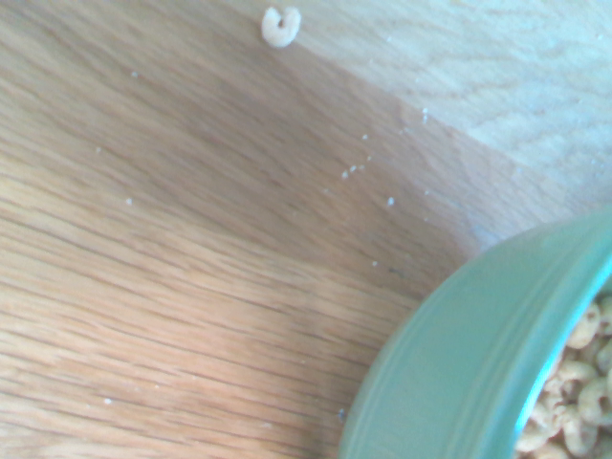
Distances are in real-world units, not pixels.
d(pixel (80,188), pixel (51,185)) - 6 millimeters.
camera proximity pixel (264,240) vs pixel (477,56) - Pixel (264,240).
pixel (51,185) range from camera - 120 millimeters.
